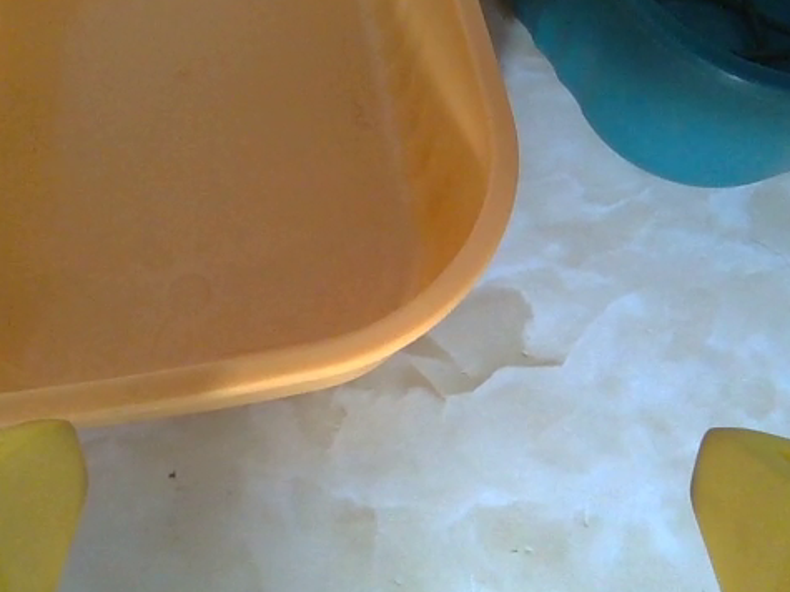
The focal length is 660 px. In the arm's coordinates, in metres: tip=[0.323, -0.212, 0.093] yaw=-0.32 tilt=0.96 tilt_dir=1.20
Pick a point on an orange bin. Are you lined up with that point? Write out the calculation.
Orange bin: pixel (188, 138)
Spot straight below the gripper: (363, 510)
Offset right in the picture ≈ -0.058 m
Offset up in the picture ≈ 0.107 m
Picture right, in the arm's axes = (cos(yaw), sin(yaw)) = (cos(-0.32), sin(-0.32)) = (0.949, -0.315)
Picture up, in the arm's axes = (-sin(yaw), cos(yaw)) = (0.315, 0.949)
Move = offset right · picture right + offset up · picture up = -0.058 · (0.949, -0.315) + 0.107 · (0.315, 0.949) = (-0.021, 0.120) m
Goal = tip + move = (0.323, -0.212) + (-0.021, 0.120) = (0.302, -0.092) m
Distance to move = √((-0.021)² + 0.120²) = 0.122 m
Lined up (within 0.02 m)? 0.122 ≥ 0.02, so no
